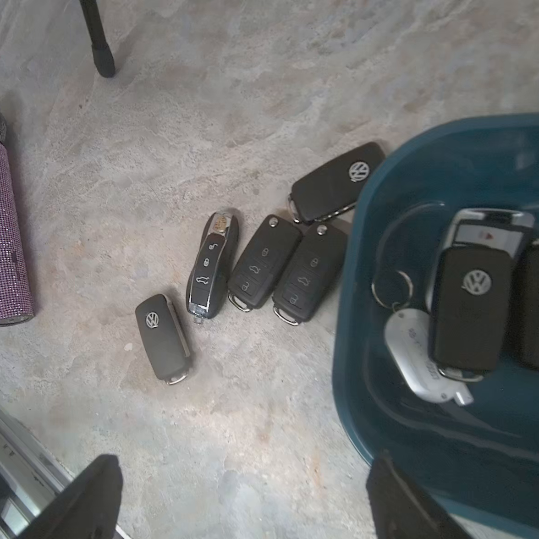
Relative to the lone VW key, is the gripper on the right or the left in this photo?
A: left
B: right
B
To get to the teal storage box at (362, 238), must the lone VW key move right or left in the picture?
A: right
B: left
A
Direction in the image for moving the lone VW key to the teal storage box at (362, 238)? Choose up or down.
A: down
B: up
B
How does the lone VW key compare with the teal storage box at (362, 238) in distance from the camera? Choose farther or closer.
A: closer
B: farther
B
